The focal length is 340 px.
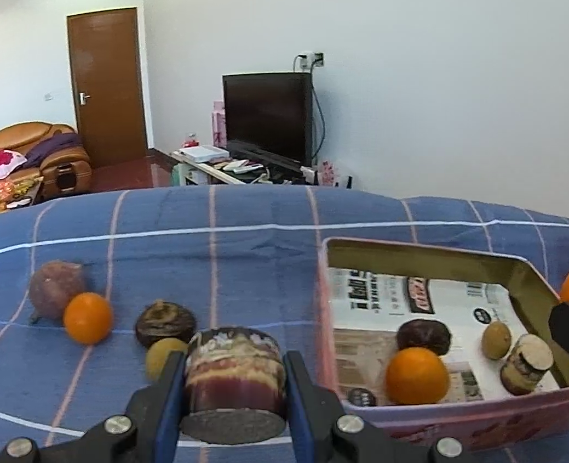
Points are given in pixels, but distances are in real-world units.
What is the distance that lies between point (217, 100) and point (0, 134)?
8.381 feet

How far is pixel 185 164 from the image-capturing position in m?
2.245

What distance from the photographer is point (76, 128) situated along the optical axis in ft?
11.198

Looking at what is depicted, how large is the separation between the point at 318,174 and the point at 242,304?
127.2 cm

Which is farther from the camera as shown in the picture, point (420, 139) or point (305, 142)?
point (305, 142)

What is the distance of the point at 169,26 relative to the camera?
2863 mm

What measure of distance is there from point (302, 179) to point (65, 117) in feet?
11.254

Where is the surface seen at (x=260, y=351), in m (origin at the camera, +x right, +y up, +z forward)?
(-0.007, -0.037, 0.098)

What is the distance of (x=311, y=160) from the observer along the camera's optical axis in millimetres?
1715

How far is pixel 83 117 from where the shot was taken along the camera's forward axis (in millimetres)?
3432

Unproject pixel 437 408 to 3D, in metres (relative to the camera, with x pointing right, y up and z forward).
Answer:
(0.071, -0.074, 0.123)

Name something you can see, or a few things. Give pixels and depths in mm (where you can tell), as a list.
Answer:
- purple sugarcane chunk (234,383): 88 mm
- brown fruit (159,359)
- tangerine (87,317): 196 mm
- pink tin box (479,430): 129 mm
- passion fruit (58,282): 206 mm
- cane chunk (526,364)

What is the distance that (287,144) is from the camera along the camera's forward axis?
1644 millimetres

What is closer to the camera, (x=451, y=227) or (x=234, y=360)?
(x=234, y=360)

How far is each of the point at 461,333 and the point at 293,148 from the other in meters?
1.472

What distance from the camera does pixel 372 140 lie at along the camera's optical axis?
4.600 feet

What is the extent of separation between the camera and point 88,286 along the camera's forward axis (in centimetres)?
24.9

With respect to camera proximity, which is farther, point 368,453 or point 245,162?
point 245,162
